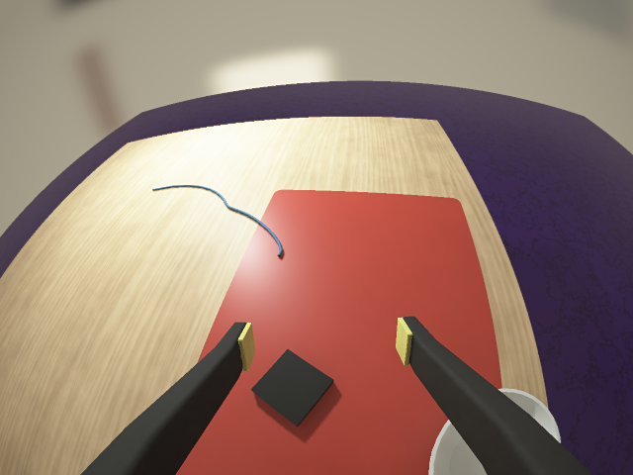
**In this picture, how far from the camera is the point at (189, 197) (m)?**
0.46 meters

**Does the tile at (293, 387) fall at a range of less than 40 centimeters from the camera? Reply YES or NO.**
YES

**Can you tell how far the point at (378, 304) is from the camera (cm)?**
27 centimeters

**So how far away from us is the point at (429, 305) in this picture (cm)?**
26 centimeters

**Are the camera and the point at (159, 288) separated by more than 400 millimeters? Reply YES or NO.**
NO

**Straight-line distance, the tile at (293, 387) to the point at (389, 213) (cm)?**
26 centimeters

